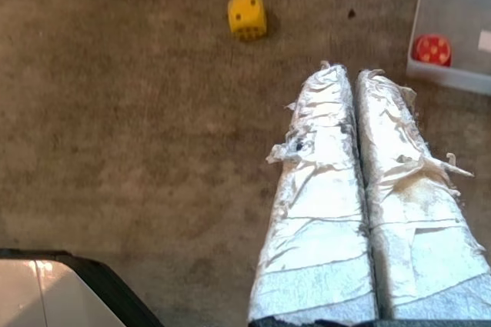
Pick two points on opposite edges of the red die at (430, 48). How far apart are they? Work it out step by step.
Real size: about 5.3 cm
Endpoints: (413, 45), (451, 52)
Apparent size = sqrt((451 - 413)^2 + (52 - 45)^2) = 39 px
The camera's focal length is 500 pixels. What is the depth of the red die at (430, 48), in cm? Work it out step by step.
Depth = focal length * real size / apparent size = 500 * 5.3 / 39 = 67.9 cm
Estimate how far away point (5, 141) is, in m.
0.711
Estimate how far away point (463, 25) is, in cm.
74.5
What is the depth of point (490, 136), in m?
0.699
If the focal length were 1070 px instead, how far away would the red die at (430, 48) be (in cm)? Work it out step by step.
Depth = focal length * real size / apparent size = 1070 * 5.3 / 39 = 145.4 cm
